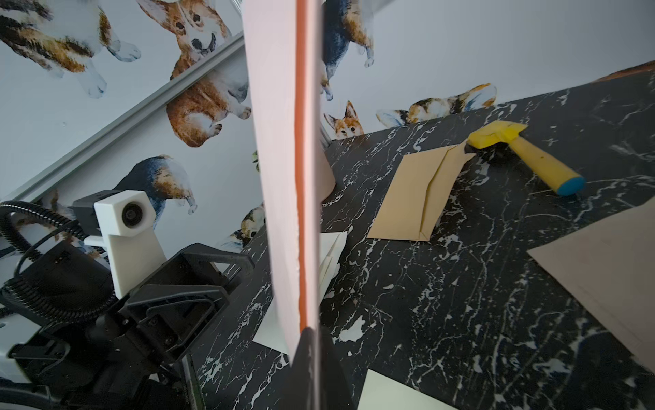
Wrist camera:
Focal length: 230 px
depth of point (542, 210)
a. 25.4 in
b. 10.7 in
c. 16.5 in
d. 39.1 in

b

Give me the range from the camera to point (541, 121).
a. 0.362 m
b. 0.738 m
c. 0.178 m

a

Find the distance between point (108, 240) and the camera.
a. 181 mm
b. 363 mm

a

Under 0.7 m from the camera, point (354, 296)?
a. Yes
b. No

a

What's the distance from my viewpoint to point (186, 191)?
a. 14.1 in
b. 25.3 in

b

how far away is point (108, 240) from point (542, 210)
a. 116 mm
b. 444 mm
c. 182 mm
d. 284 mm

b

